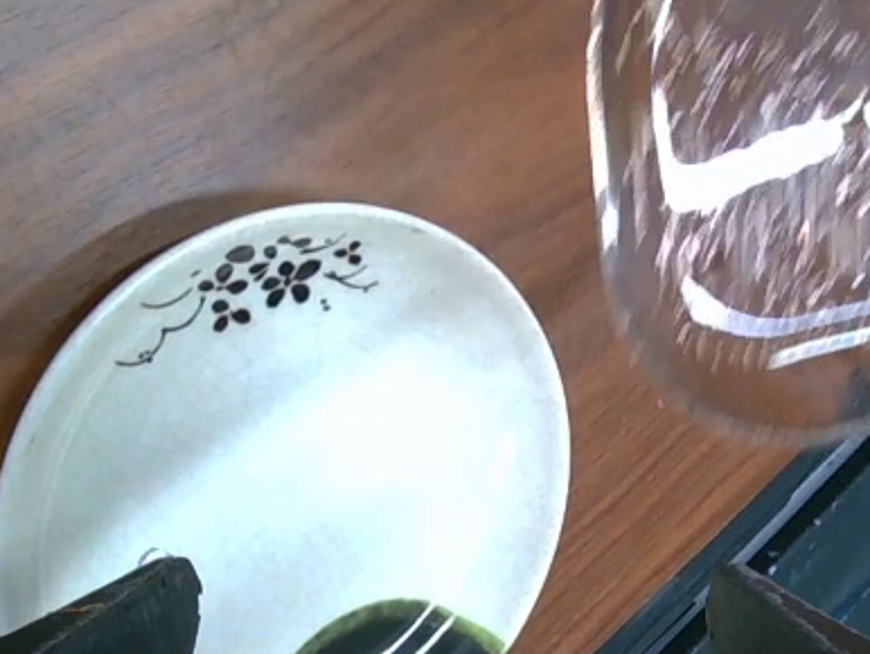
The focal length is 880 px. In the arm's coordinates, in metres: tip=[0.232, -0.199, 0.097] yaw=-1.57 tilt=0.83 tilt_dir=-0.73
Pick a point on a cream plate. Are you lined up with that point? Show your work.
Cream plate: pixel (312, 409)
Going straight down, the gripper lands at: (269, 470)
Offset right in the image ≈ 0.012 m
Offset up in the image ≈ 0.013 m
Image right, in the arm's axes = (cos(yaw), sin(yaw)) = (cos(-1.57), sin(-1.57)) = (0.001, -1.000)
Image up, in the arm's axes = (-sin(yaw), cos(yaw)) = (1.000, 0.001)
Move = offset right × image right + offset up × image up = 0.012 × (0.001, -1.000) + 0.013 × (1.000, 0.001) = (0.013, -0.012) m
Goal = tip + move = (0.232, -0.199) + (0.013, -0.012) = (0.245, -0.211) m
Length of the move = √(0.013² + (-0.012)²) = 0.018 m
Lined up (within 0.02 m)? 0.018 < 0.02, so yes
